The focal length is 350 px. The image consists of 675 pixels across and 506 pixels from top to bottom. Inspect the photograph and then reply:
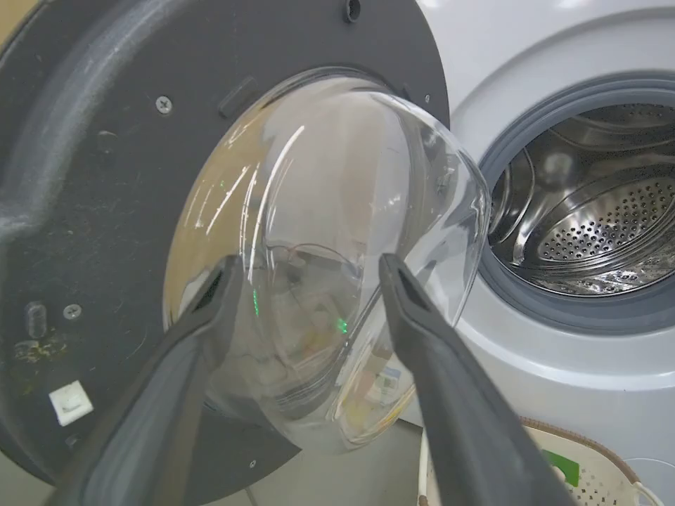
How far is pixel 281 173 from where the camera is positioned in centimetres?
19.1

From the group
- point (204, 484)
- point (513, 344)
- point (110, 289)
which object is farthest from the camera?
point (513, 344)

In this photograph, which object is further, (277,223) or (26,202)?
(277,223)

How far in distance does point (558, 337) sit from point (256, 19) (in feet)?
1.860

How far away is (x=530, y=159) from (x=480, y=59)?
42.3 cm

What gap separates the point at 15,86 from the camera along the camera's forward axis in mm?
131

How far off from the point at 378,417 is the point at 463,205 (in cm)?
17.1

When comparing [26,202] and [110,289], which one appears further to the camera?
[110,289]

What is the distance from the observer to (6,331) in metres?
0.141

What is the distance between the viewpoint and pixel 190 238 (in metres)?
0.190

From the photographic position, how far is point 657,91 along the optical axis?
14.76 inches

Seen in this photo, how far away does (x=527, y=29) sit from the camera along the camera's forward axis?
39.2cm

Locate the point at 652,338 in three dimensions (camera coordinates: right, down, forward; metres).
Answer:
(0.426, 0.116, 0.476)

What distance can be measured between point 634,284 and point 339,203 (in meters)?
0.534

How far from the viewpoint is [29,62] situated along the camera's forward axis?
0.131 metres

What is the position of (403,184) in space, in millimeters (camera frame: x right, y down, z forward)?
(44, -46, 236)

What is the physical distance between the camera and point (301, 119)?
7.80 inches

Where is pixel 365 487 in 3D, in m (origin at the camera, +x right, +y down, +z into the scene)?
(0.048, 0.404, 0.600)

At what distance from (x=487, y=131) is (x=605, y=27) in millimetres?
160

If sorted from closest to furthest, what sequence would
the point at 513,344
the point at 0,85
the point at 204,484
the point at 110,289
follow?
the point at 0,85 < the point at 110,289 < the point at 204,484 < the point at 513,344

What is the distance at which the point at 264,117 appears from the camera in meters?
0.197

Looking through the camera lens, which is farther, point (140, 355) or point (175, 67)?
point (140, 355)

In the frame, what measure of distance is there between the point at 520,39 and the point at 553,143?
417mm
